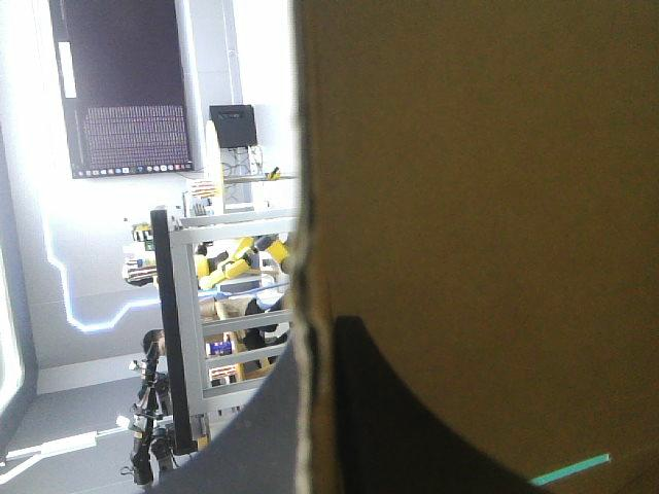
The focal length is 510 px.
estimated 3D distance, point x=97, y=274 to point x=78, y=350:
0.76 m.
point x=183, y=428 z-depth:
1.59 m.
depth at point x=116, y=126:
4.86 m.
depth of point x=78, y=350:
4.99 m.
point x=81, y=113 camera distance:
4.77 m.
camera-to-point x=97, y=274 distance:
4.96 m.
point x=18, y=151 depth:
4.70 m.
